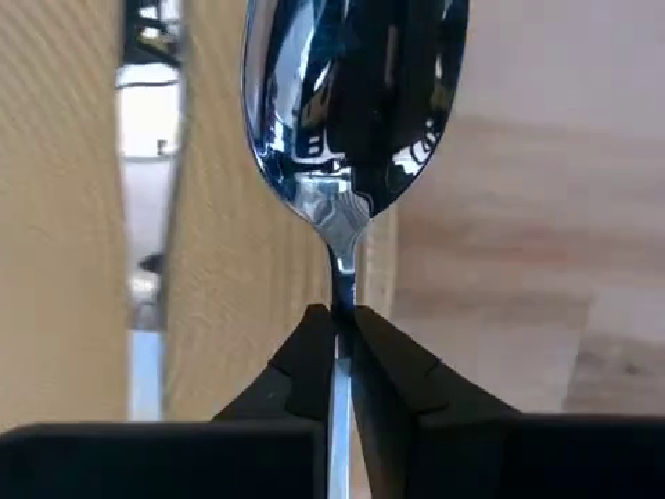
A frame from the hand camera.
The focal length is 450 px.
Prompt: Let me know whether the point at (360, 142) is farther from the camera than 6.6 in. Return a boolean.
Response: false

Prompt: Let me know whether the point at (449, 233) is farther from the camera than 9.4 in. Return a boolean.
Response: false

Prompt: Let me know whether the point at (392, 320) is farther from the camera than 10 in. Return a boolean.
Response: false

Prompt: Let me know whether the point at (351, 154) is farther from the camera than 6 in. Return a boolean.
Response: false

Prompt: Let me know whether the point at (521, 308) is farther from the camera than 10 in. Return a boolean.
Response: false

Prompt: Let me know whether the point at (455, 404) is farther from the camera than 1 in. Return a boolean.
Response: true

